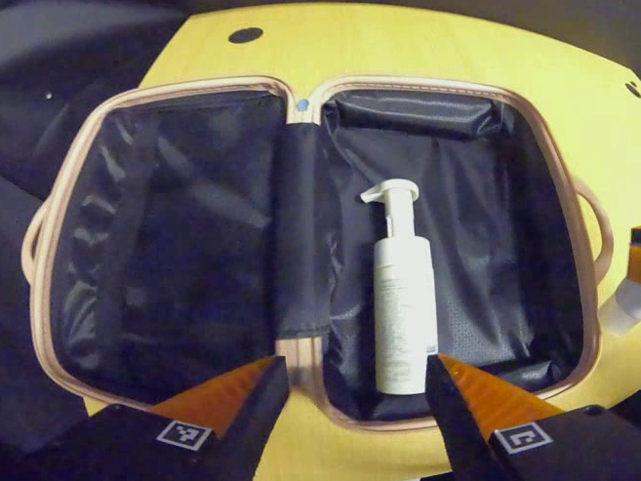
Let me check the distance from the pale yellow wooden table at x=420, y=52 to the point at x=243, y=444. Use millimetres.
533 millimetres or so.
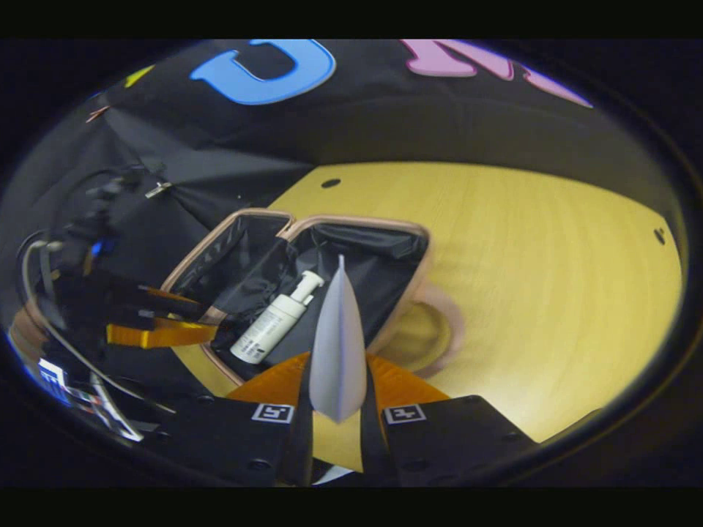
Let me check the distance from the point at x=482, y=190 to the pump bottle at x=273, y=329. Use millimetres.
491 millimetres or so.
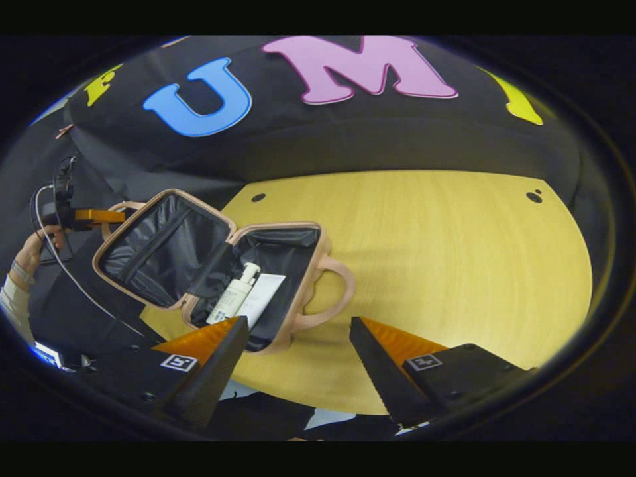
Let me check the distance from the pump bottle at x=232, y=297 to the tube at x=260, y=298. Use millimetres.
61 millimetres or so.
